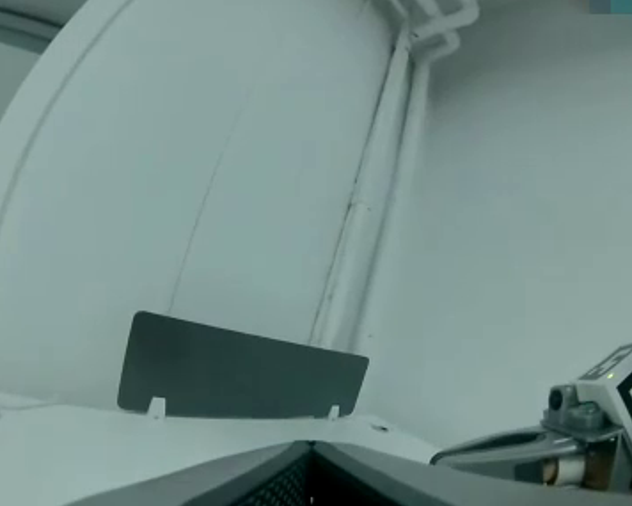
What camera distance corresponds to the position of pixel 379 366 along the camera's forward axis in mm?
1058

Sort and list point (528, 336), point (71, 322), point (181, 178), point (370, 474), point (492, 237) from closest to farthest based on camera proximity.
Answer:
point (370, 474), point (71, 322), point (181, 178), point (528, 336), point (492, 237)

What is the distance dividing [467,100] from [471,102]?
0.026 meters

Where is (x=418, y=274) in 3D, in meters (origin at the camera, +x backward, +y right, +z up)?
(-1.121, 0.440, -0.083)

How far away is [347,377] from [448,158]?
3.674ft

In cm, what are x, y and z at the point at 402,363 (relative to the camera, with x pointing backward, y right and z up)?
(-100.9, 36.0, -44.3)

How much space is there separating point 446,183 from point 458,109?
19.49 inches

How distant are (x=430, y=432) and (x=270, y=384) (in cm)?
65.8

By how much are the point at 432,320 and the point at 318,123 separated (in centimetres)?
88.0

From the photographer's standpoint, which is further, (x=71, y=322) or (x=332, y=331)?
(x=332, y=331)

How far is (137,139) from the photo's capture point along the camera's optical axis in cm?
60.7

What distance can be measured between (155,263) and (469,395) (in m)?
1.101

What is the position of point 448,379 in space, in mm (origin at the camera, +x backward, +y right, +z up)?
(-879, 509, -459)

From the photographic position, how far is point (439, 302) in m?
1.020

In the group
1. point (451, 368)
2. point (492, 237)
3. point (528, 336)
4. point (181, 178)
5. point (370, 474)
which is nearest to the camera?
point (370, 474)

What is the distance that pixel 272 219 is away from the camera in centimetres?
85.8

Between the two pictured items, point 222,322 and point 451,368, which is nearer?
point 222,322

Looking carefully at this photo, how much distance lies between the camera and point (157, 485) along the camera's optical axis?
0.156 feet

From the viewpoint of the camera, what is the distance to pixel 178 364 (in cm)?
54.1

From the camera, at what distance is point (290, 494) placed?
0.214 feet

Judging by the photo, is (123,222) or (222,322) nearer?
(123,222)

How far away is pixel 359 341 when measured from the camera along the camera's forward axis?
1008 mm

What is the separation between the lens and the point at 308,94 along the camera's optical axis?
0.967 m
